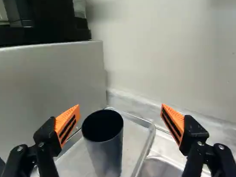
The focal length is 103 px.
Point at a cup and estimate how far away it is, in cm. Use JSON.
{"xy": [103, 150], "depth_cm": 19.4}
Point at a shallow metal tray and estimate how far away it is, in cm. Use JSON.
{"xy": [135, 137], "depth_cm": 37.6}
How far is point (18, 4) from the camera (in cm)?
20.0
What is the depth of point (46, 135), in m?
0.101
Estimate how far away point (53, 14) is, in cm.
24.7
